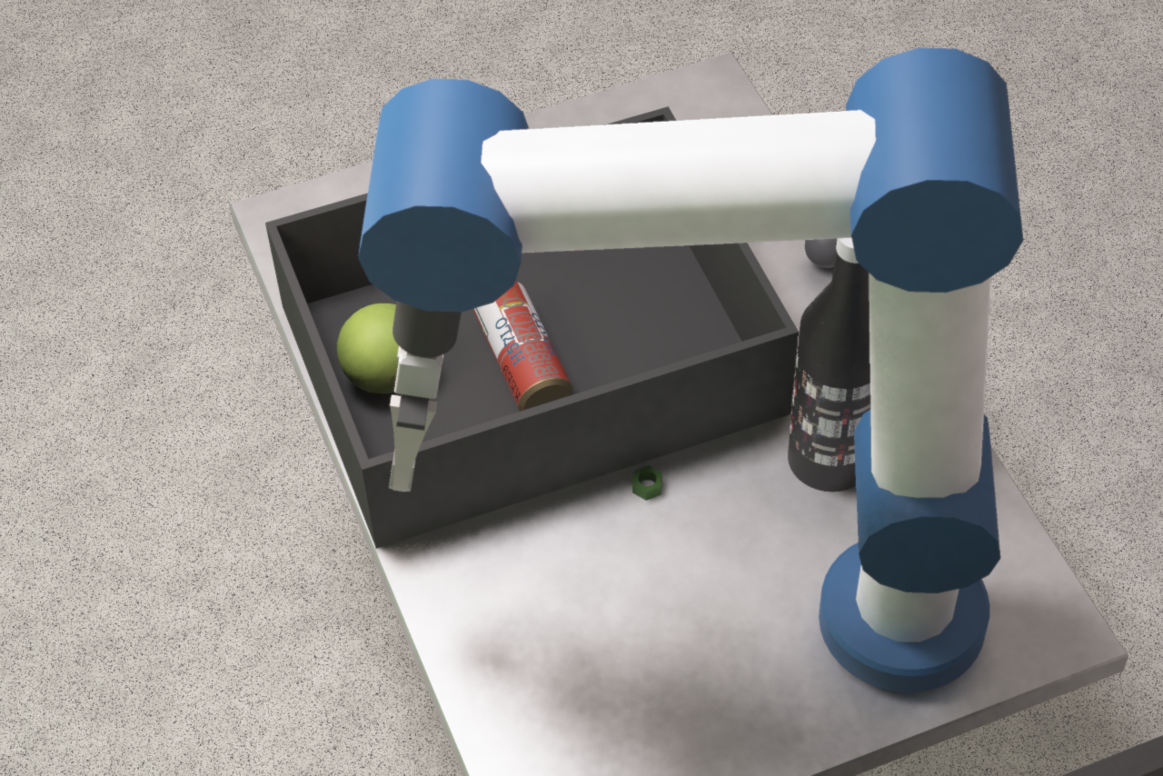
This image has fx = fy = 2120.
Query: please estimate depth for the can at x=523, y=350
Tell me briefly.
Result: Depth: 193 cm.
Query: depth of the spot at x=532, y=366
Tell me briefly.
Result: Somewhere near 192 cm.
Query: Measure the straight-line distance from the nut at x=647, y=475 to the bottle at x=831, y=377. Tell me briefly.
Result: About 22 cm apart.
